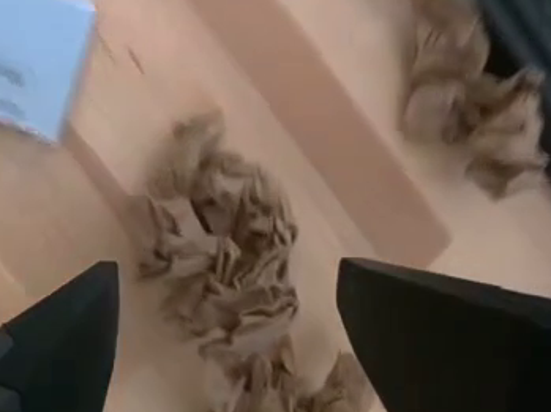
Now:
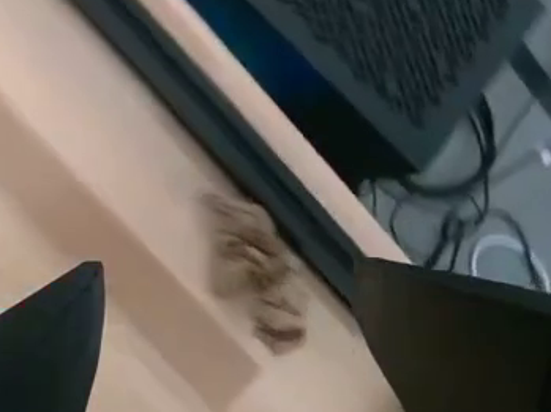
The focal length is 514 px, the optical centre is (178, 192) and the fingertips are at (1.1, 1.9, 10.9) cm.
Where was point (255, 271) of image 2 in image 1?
[459, 101]
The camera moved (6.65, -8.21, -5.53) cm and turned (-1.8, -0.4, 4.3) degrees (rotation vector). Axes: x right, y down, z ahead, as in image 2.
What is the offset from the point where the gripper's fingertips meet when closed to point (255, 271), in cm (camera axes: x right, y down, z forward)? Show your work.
Same point in image 1: (459, 101)
Lens distortion: small
With the camera's turn undone = (459, 101) rotated by (1.8, 0.4, -4.3) degrees = (457, 63)
Disparity in y = 63 − 271 = -208 px
Pixels from centre = 63 − 192 = -129 px
Depth = (focal length × move down − pixels from centre × move ahead) ÷ disparity = (514 × (-8.21) − (-129) × (-5.53)) ÷ (-208) = (-4219.94 − 713.37) ÷ (-208) = -4933.31 ÷ (-208) = 23.7 cm
Right of the camera = (x − centre x) × depth ÷ focal length = (255 − 178) × 23.7 ÷ 514 = 3.6 cm
Down from the camera = (y − centre y) × depth ÷ focal length = (271 − 192) × 23.7 ÷ 514 = 3.6 cm
Offset = (right, down, depth) − fingertips = (3.6, 3.6, 23.7) − (1.1, 1.9, 10.9) = (2.5, 1.7, 12.8) cm
Between the fingers? no
